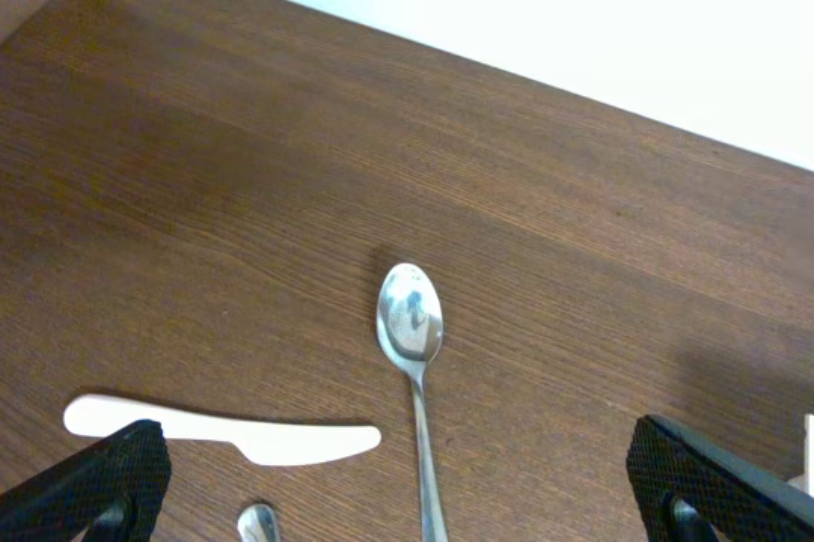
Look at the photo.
How far apart sideways are the gripper tips and the white knife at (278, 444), and in what direction? Use a full sentence.
The arm's lateral step to align the jaws with the white knife is 7.0 cm to the left.
Side offset from my fingertips to the spoon at (409, 306)? Use a full sentence.
The sideways correction needed to align the end effector with the spoon at (409, 306) is 0.4 cm to the right.
